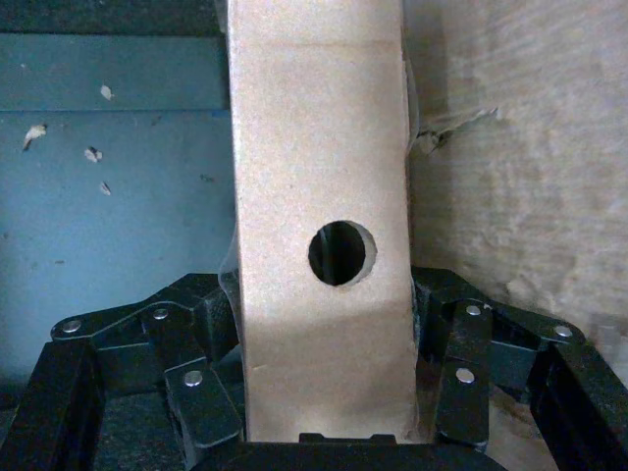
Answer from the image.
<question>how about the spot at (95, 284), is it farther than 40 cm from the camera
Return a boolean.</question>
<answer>false</answer>
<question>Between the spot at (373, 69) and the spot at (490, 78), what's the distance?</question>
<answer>3.6 cm</answer>
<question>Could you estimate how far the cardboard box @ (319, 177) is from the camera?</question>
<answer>12.2 cm</answer>
